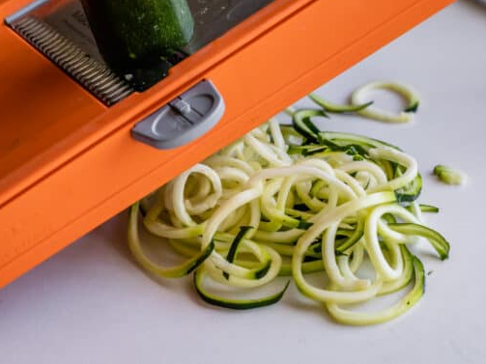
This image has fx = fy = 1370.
Question: What is the real-world size of the zucchini noodle pile at its longest? I need it in cm. A rough figure will do. Don't use digits.
Answer: fifteen centimetres

Question: What depth would a depth sensor at the camera report for the zucchini noodle pile? I need it in cm. A rough figure will do. Don't use digits.
Answer: sixty-five centimetres

Question: Tell me how far into the scene the metal blade teeth sits, measured from the camera. I need it in cm. A rough figure will do. Don't use digits.
Answer: sixty-five centimetres

